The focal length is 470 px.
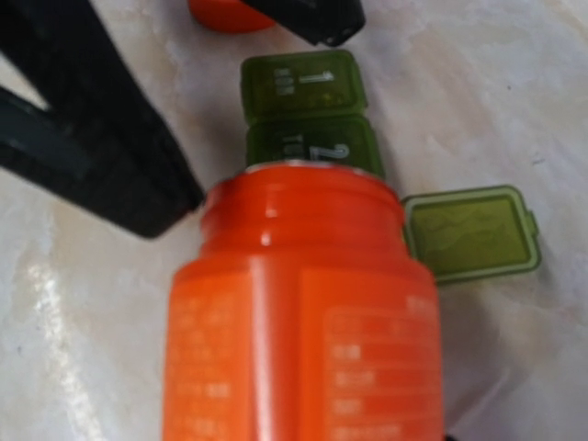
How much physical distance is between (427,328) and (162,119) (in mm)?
52

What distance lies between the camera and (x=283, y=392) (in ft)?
0.20

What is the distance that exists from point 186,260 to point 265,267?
0.09 m

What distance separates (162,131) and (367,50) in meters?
0.15

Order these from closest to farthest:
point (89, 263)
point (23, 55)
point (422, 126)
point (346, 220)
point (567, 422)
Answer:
1. point (23, 55)
2. point (346, 220)
3. point (567, 422)
4. point (89, 263)
5. point (422, 126)

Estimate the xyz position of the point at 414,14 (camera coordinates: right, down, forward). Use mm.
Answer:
(58, -95, 201)

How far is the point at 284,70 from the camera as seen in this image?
156mm

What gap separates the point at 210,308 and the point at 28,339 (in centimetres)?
10.9

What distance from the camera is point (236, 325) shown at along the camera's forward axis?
66 millimetres

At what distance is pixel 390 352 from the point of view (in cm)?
6.6

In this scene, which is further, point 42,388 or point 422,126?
point 422,126

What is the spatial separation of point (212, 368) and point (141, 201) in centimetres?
2.7

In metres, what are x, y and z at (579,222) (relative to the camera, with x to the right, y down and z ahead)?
(0.107, 0.001, 0.156)

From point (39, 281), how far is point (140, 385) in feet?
0.17

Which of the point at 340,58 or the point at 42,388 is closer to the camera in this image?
the point at 42,388

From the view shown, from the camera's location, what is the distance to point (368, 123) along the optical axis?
5.80 inches

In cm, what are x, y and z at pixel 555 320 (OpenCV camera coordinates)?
(8.9, 3.3, 14.2)

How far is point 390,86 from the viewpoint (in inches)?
7.20

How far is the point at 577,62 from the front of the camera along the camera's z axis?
189 millimetres

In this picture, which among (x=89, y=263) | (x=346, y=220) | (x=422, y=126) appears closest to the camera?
(x=346, y=220)

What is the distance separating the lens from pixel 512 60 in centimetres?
18.9

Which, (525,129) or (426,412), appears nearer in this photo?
(426,412)

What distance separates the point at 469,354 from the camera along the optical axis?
0.455 ft
